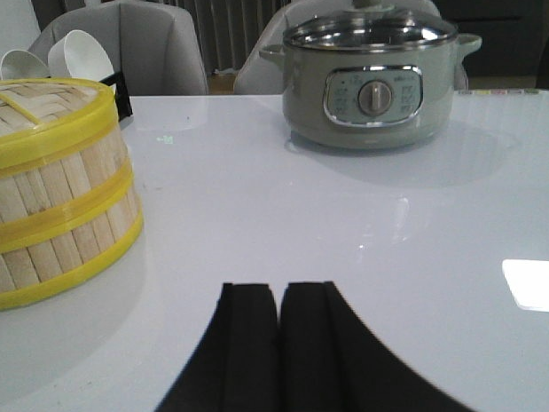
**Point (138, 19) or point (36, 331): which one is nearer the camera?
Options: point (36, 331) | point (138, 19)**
point (36, 331)

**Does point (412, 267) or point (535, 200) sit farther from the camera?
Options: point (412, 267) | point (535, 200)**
point (535, 200)

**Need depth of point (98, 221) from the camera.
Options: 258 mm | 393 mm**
393 mm

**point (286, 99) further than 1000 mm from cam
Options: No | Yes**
No

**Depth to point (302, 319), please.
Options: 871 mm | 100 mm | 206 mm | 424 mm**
100 mm

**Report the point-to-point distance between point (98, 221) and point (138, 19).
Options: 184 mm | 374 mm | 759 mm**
759 mm

